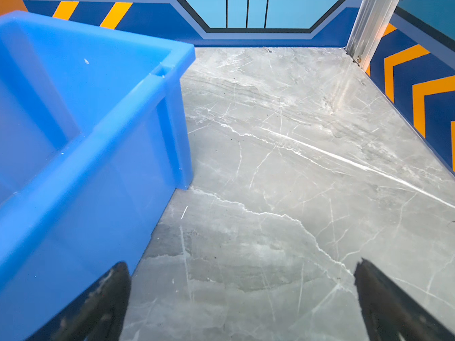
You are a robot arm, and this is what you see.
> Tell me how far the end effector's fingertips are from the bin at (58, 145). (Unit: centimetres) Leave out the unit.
23
